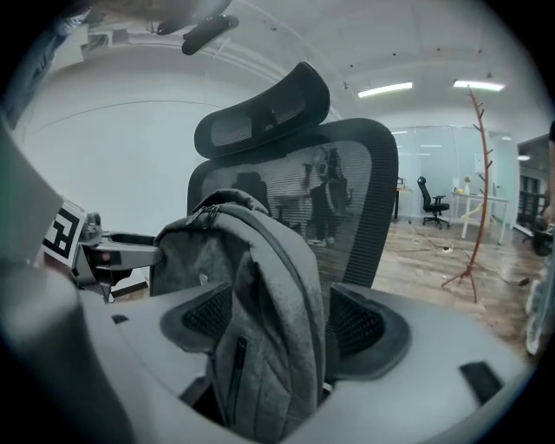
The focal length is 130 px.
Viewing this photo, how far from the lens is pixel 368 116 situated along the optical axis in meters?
2.54

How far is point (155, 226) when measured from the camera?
3.746 feet

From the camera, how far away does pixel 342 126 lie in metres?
0.18

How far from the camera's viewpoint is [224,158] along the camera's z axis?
32.3cm

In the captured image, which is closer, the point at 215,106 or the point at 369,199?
the point at 369,199

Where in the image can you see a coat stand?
[486,190]

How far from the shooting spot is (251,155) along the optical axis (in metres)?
0.29

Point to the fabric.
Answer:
[259, 303]

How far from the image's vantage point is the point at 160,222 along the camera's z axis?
1.17m

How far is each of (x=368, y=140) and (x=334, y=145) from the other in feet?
0.19

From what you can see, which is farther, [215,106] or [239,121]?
[215,106]

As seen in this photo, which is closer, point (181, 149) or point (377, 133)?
point (377, 133)

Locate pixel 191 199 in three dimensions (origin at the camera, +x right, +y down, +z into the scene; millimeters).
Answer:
(-268, -73, 373)

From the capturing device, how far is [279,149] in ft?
0.82

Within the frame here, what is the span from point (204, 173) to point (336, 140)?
1.179 feet

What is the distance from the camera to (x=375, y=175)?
15.9 centimetres

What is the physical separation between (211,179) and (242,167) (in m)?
0.12

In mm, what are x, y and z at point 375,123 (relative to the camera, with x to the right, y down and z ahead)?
(153, -151, 144)

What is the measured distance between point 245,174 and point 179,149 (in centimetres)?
153.1
